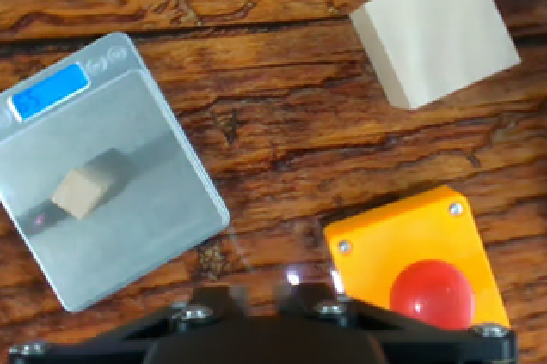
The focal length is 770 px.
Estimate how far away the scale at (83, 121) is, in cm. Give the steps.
Real size ≈ 12.3 cm
Edges: (38, 73), (150, 270)
Size in pixels = √((150 - 38)² + (270 - 73)²) = 227 px
Distance from the camera = focal length × real size / size in pixels = 770 × 12.3 / 227 = 41.7 cm
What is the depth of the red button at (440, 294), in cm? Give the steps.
Real size ≈ 3.7 cm
Edges: (396, 278), (474, 306)
Size in pixels = √((474 - 396)² + (306 - 278)²) = 83 px
Distance from the camera = focal length × real size / size in pixels = 770 × 3.7 / 83 = 34.3 cm
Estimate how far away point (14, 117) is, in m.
0.42
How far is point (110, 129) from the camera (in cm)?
42.2
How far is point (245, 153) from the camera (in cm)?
43.5
